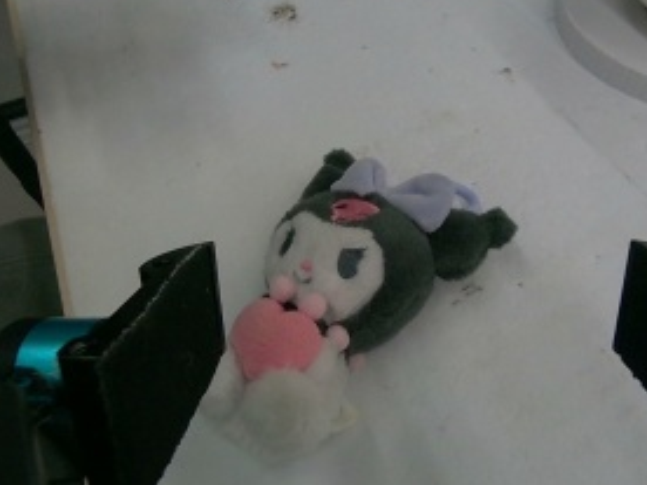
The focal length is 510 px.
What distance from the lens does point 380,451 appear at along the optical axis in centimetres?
18.5

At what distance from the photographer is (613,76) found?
0.867ft

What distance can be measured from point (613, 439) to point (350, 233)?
120 mm

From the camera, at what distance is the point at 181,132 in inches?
11.75

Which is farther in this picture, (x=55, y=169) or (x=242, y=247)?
(x=55, y=169)

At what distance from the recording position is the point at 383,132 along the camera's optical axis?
27.4 centimetres

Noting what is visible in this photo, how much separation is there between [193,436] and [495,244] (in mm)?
141

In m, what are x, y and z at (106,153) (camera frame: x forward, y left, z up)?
(0.298, 0.121, 0.050)

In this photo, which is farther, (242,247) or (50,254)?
(50,254)

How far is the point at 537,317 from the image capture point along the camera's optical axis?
0.667 ft

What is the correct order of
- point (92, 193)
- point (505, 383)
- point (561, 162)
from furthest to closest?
1. point (92, 193)
2. point (561, 162)
3. point (505, 383)

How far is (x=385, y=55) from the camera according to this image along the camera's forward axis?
1.017 ft

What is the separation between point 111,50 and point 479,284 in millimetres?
289

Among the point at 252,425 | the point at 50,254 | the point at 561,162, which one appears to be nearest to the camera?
the point at 252,425

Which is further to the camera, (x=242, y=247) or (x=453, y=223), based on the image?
(x=242, y=247)

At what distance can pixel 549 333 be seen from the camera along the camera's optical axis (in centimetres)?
19.8

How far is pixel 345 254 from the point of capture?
0.173 metres

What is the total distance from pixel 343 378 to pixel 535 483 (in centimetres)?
7.6

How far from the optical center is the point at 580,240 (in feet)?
0.720

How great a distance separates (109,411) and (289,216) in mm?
134

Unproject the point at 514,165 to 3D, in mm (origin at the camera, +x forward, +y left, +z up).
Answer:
(248, -96, 39)

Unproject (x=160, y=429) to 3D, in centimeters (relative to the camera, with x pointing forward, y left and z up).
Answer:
(7.7, 2.4, -2.8)
